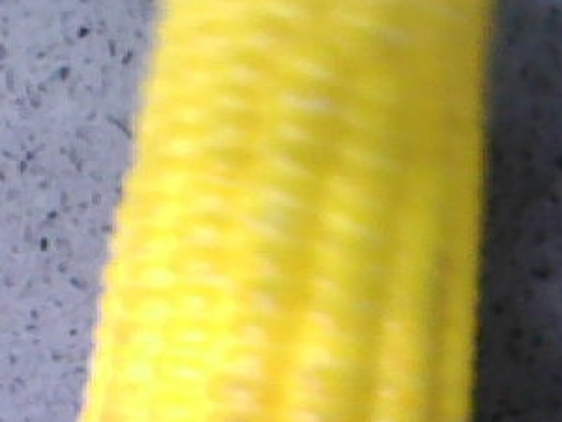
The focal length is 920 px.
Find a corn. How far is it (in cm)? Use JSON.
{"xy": [278, 413], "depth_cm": 9.6}
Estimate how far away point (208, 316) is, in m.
0.101
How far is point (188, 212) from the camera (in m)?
0.106
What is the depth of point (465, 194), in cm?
10.8
